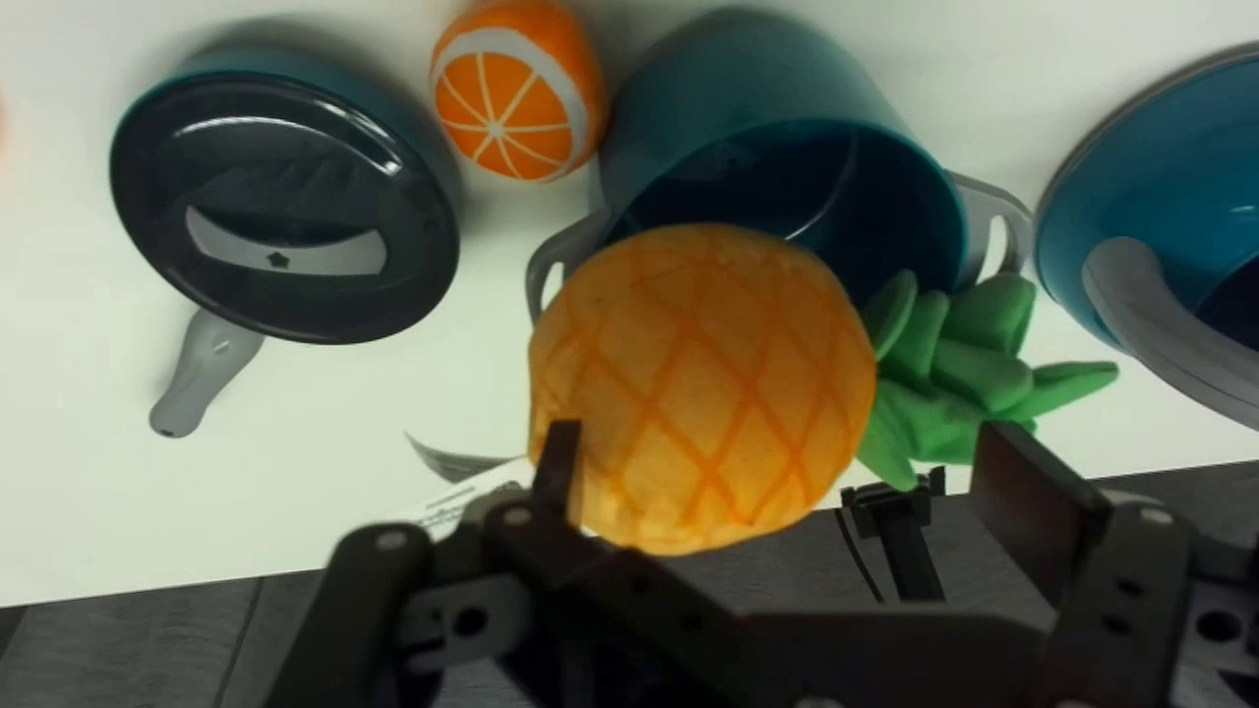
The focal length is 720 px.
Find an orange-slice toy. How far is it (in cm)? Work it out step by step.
Pixel: (511, 93)
Edges: (432, 90), (604, 90)
Size in the image = 604 − 432 = 172 px
Real size ≈ 5.1 cm
Depth = focal length × real size / size in the image = 720 × 5.1 / 172 = 21.3 cm
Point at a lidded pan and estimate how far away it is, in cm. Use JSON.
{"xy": [285, 216], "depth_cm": 23.9}
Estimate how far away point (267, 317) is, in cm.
27.0
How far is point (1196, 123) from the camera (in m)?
0.252
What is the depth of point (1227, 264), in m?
0.240
